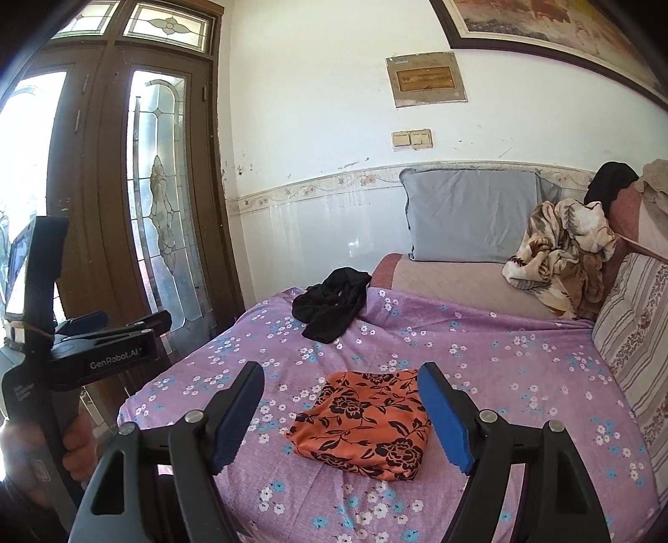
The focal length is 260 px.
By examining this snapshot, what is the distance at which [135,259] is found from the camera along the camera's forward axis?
33.44 inches

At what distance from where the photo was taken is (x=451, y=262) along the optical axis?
892 mm

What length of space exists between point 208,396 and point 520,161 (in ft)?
4.597

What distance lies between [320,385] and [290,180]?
1034mm

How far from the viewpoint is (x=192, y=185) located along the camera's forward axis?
3.624ft

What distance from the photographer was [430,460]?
0.358 m

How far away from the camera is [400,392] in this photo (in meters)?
0.519

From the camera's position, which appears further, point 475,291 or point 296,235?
point 296,235

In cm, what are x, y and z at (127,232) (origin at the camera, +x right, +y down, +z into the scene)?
(-90.0, -26.5, 79.7)

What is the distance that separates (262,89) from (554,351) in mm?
1822

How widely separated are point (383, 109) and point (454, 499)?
1323 millimetres

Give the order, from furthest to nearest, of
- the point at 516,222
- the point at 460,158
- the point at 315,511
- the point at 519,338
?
the point at 460,158 → the point at 516,222 → the point at 519,338 → the point at 315,511

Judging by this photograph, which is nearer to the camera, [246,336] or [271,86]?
[246,336]

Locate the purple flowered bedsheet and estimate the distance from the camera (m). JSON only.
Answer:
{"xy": [500, 355], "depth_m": 0.619}

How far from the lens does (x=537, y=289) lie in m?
0.658

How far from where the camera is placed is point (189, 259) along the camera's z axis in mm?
1145

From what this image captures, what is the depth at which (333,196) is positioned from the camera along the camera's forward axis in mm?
1159

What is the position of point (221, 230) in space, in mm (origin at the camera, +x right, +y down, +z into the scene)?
(-664, -362, 1321)
